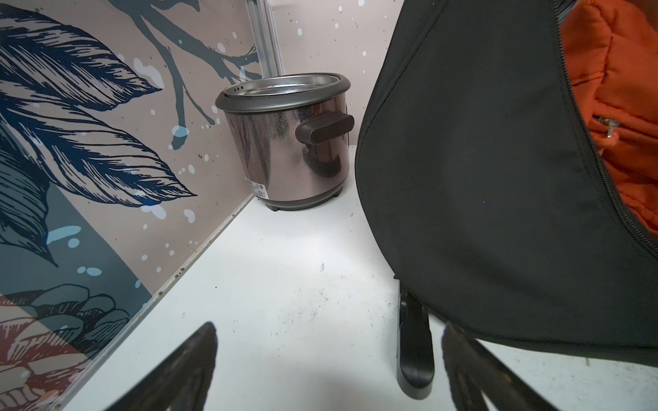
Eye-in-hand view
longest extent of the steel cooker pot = 241 millimetres.
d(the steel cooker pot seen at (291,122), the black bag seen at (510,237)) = 252 millimetres.
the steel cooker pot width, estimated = 161 millimetres.
